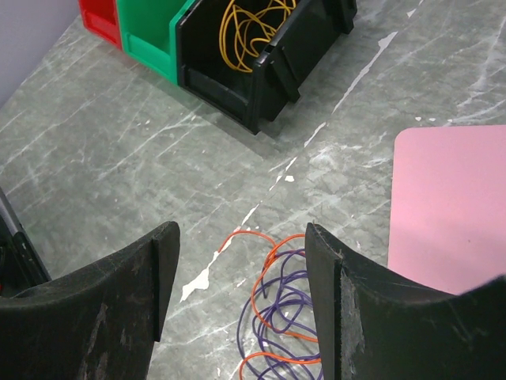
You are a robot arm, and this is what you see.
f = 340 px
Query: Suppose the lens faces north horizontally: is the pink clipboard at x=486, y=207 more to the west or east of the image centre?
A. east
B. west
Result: A
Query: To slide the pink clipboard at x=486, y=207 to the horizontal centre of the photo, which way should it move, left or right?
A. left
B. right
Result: A
